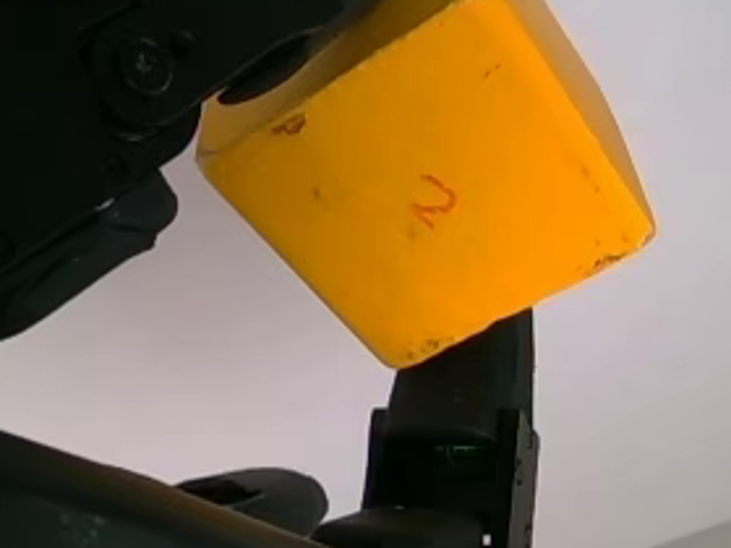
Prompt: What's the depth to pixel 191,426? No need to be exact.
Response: 42 cm.

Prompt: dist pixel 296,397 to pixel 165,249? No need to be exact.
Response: 12 cm.

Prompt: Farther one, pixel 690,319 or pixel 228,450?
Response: Pixel 690,319.

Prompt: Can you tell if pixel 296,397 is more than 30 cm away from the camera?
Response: Yes.

